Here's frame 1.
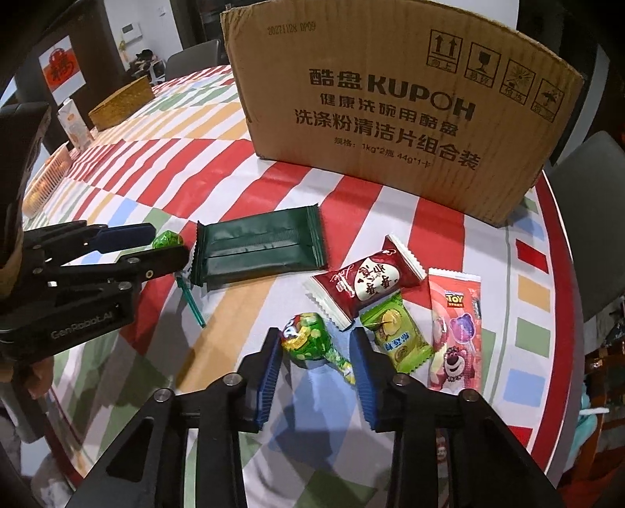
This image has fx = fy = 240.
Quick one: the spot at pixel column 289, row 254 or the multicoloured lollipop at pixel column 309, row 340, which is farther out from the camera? spot at pixel column 289, row 254
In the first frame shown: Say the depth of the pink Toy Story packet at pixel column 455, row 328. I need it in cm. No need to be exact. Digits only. 11
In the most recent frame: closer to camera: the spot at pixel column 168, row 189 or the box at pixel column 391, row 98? box at pixel column 391, row 98
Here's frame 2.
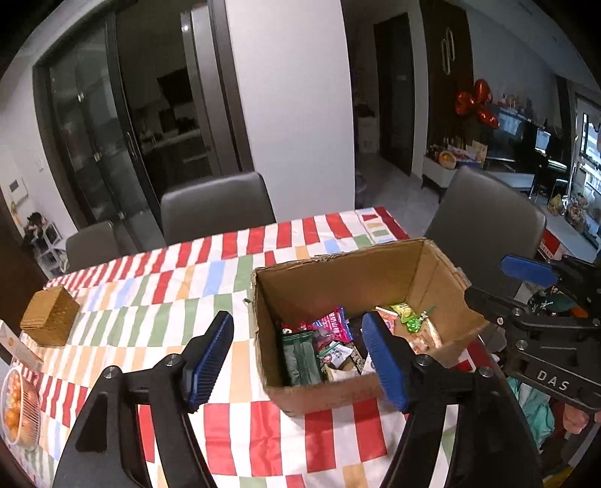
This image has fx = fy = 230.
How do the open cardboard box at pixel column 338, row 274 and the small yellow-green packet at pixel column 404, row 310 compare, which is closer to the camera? open cardboard box
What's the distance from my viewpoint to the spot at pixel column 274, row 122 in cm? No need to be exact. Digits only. 106
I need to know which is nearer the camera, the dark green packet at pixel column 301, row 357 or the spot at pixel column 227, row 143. dark green packet at pixel column 301, row 357
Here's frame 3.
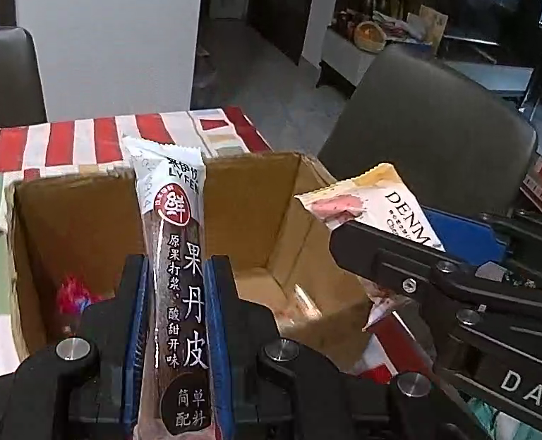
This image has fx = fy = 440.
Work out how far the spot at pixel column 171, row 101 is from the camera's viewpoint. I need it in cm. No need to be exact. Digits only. 145
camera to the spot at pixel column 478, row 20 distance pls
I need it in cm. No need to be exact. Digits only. 265
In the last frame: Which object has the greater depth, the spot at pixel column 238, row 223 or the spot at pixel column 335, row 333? spot at pixel column 238, row 223
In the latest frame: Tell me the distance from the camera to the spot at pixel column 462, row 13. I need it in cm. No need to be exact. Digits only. 252
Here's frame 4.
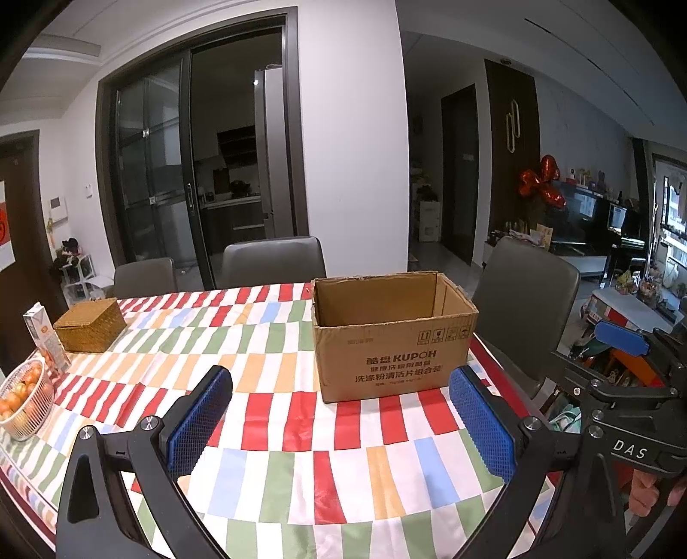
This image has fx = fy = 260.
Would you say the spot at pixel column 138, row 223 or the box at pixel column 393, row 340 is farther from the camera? spot at pixel column 138, row 223
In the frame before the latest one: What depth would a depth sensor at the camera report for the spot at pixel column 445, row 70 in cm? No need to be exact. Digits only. 69
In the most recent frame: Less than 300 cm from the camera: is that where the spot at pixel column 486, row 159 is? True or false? True.
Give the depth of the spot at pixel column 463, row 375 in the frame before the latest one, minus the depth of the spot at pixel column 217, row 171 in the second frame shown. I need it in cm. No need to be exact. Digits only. -135
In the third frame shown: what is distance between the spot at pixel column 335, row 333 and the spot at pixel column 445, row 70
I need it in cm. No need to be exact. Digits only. 61
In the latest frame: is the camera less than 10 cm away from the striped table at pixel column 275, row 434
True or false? False.
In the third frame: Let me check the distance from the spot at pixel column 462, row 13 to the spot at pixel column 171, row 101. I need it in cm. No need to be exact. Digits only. 222
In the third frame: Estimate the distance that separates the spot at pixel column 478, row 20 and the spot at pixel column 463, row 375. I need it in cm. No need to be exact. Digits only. 328
